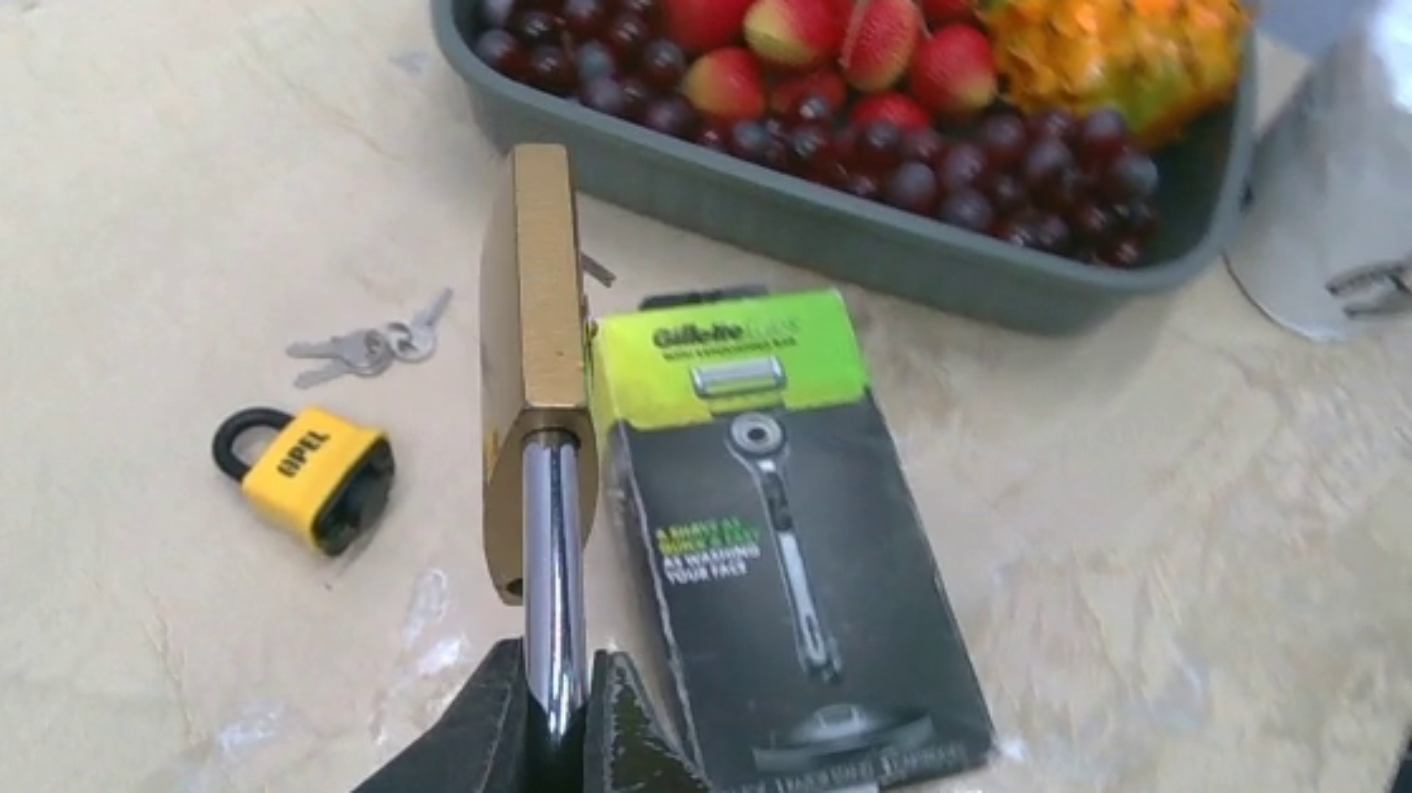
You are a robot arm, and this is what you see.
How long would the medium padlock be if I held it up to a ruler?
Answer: around 7.0 cm
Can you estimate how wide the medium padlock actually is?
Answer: around 4.5 cm
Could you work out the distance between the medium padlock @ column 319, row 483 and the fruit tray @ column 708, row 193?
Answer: around 19.7 cm
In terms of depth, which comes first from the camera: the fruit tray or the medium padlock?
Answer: the medium padlock
